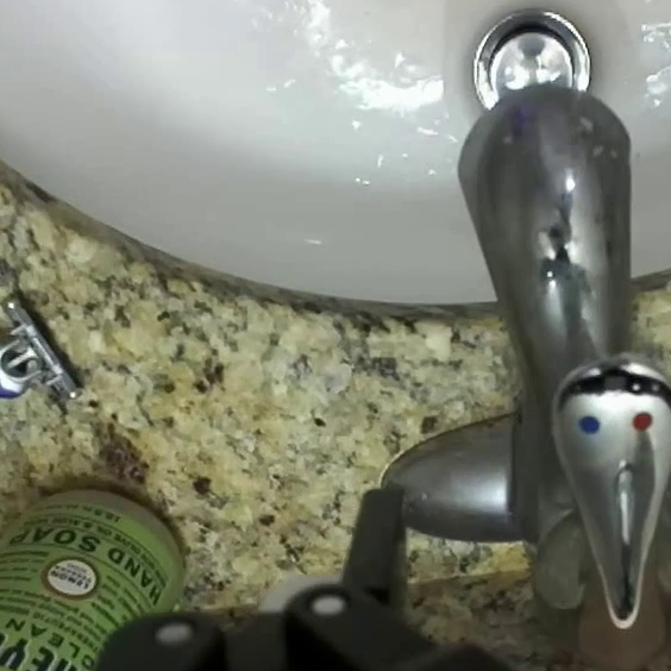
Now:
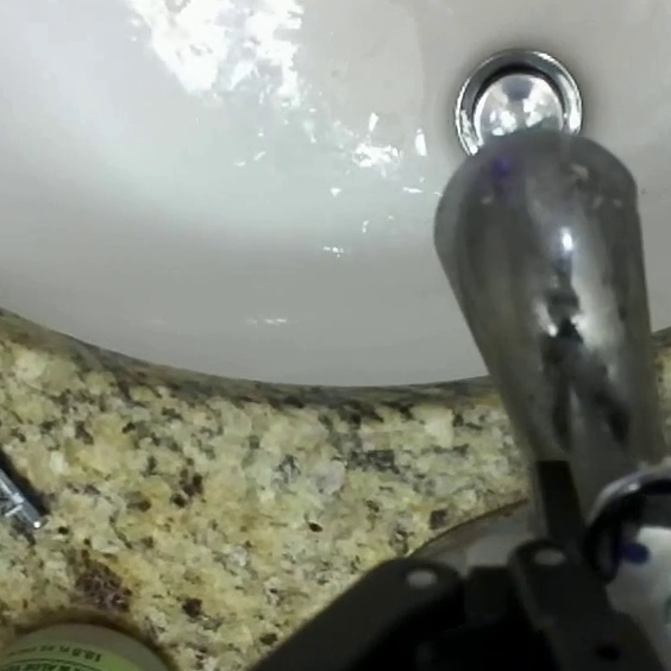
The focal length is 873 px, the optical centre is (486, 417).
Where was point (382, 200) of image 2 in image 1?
[398, 138]
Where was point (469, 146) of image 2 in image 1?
[484, 95]
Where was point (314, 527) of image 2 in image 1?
[318, 422]
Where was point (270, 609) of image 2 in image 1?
[271, 493]
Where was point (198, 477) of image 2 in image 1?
[220, 367]
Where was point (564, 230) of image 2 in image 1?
[568, 171]
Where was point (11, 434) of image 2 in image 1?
[56, 311]
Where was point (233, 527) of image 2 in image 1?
[247, 415]
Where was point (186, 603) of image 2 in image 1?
[196, 481]
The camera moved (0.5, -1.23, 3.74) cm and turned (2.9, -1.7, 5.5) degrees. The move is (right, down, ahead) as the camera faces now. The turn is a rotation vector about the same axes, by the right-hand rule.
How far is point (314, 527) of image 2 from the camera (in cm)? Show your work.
Same point in image 1: (318, 422)
Lens distortion: small
With the camera's turn undone = (318, 422) rotated by (-2.9, 1.7, -5.5) degrees = (348, 481)
Parallax in y = 481 − 527 = -46 px
Pixels from centre = 481 − 417 = 64 px
Depth = (focal length × move down − pixels from centre × move ahead) ÷ parallax = (873 × (-1.23) − 64 × 3.74) ÷ (-46) = (-1073.79 − 239.36) ÷ (-46) = -1313.15 ÷ (-46) = 28.5 cm
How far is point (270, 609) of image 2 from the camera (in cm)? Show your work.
Same point in image 1: (271, 493)
Lens distortion: small
With the camera's turn undone = (271, 493) rotated by (-2.9, 1.7, -5.5) degrees = (307, 556)
Parallax in y = 556 − 609 = -53 px
Pixels from centre = 556 − 417 = 139 px
Depth = (focal length × move down − pixels from centre × move ahead) ÷ parallax = (873 × (-1.23) − 139 × 3.74) ÷ (-53) = (-1073.79 − 519.86) ÷ (-53) = -1593.65 ÷ (-53) = 30.1 cm
